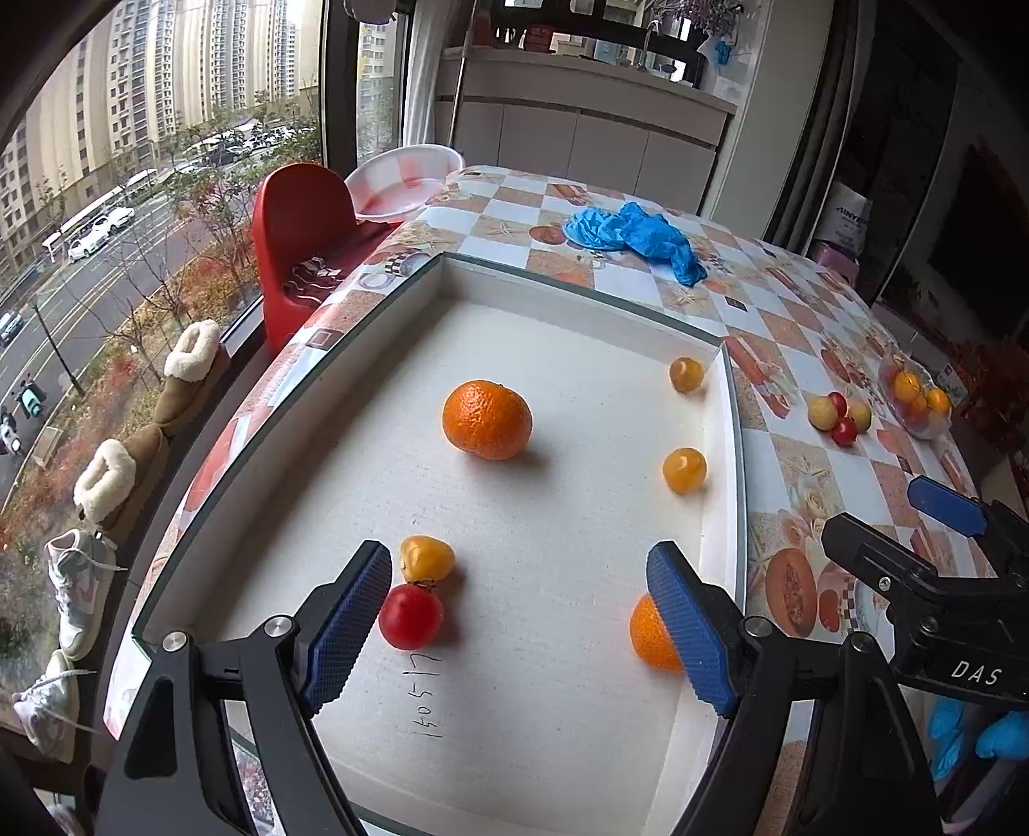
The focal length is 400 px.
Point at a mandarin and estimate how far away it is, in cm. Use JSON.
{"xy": [487, 419], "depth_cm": 16.3}
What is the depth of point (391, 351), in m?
0.233
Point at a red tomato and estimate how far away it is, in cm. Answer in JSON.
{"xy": [412, 613], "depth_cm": 12.3}
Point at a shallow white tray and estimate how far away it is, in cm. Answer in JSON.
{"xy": [552, 732], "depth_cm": 11.7}
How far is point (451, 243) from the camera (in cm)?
33.8
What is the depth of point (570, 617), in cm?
14.8
